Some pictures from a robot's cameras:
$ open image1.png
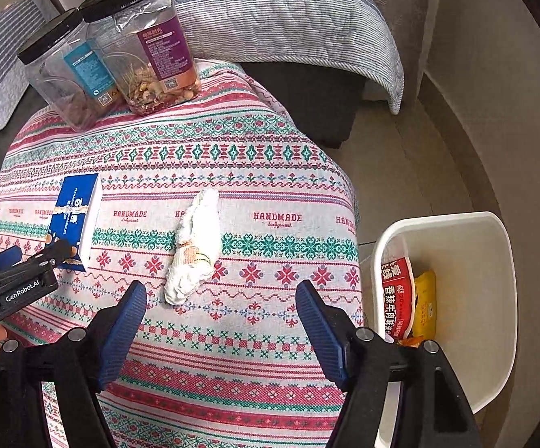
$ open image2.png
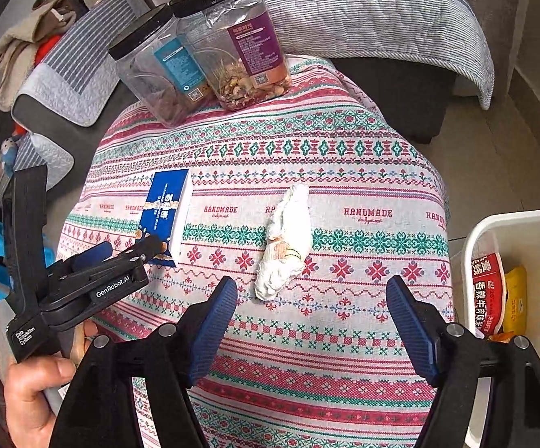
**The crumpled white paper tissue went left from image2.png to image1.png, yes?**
yes

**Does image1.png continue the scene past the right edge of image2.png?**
yes

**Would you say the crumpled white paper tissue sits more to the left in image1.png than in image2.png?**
yes

